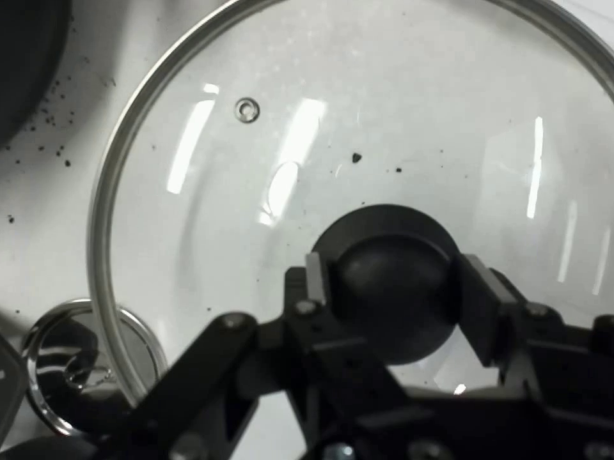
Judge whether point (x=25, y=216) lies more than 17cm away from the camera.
yes
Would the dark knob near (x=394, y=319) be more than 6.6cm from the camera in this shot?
yes
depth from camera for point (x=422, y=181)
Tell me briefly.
27.1cm, roughly.
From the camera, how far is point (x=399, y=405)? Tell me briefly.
8.5cm from the camera.
